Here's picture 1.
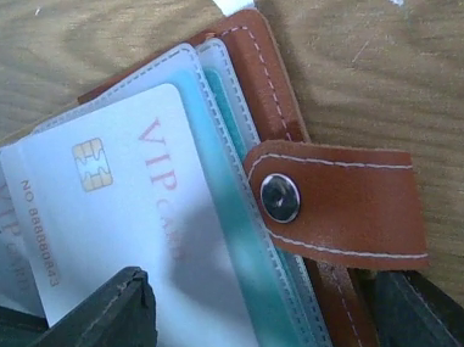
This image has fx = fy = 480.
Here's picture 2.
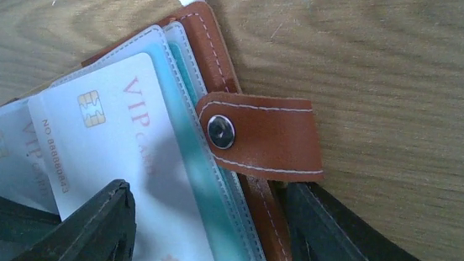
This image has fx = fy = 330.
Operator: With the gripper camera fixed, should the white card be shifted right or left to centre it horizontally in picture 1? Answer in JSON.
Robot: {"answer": "right"}
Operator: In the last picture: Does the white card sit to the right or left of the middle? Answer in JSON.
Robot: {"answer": "left"}
